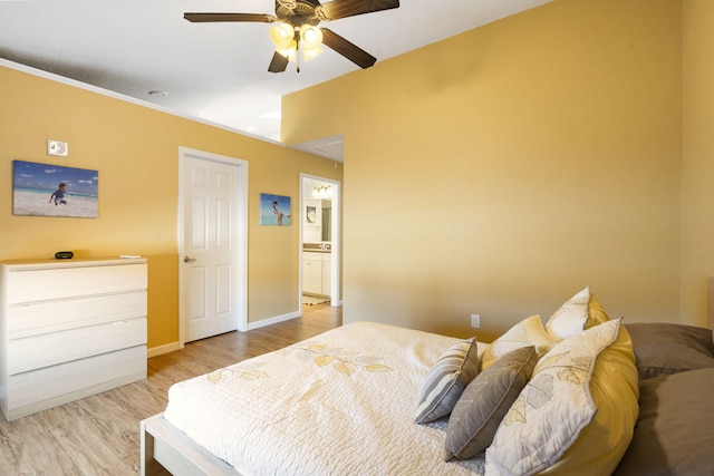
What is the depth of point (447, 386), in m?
1.124
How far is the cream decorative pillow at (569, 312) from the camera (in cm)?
136.8
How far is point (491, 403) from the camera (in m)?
0.919
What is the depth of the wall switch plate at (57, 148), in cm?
260.2
